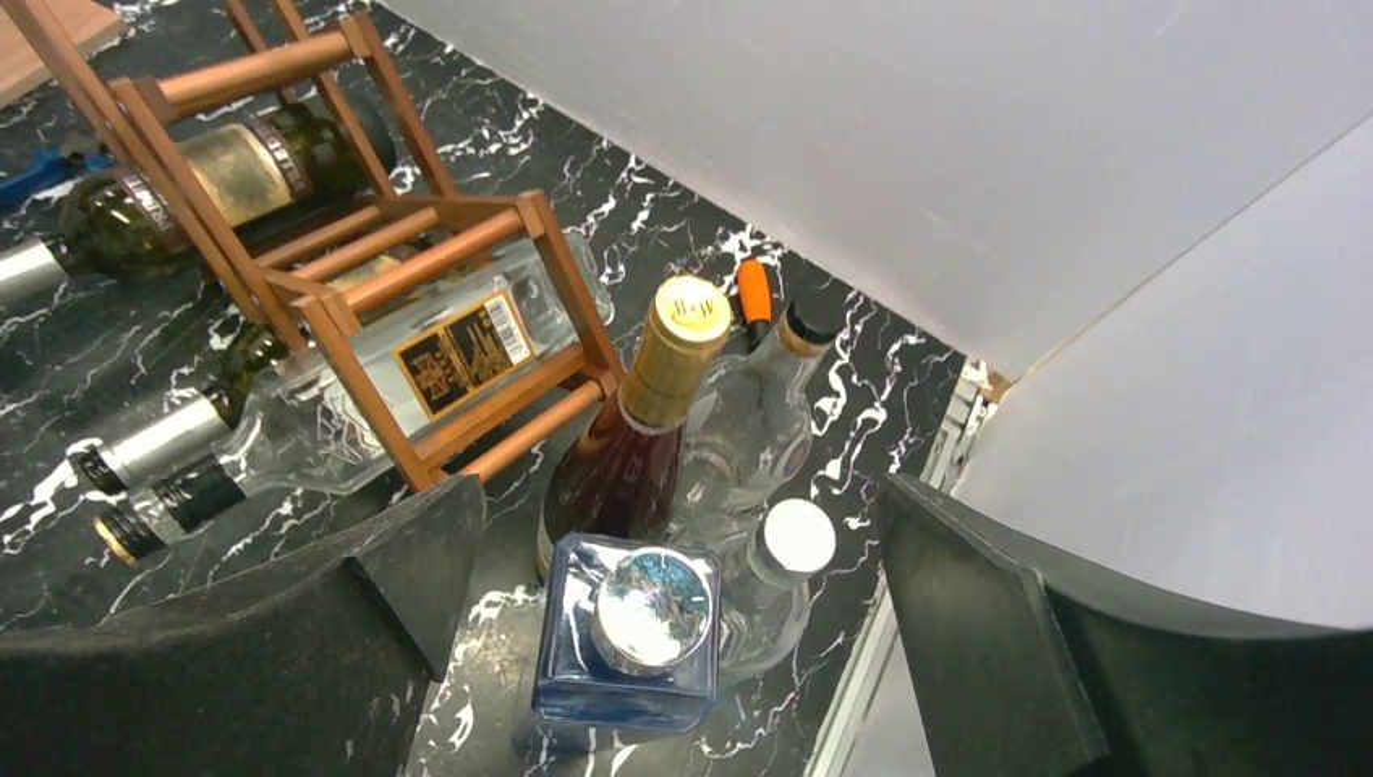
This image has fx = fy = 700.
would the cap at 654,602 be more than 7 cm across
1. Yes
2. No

2

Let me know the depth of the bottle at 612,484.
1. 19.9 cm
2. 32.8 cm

2

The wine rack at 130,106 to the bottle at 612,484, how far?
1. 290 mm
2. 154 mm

1

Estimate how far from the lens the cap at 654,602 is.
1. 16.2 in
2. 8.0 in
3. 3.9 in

2

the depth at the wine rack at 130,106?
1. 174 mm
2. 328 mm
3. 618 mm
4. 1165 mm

2

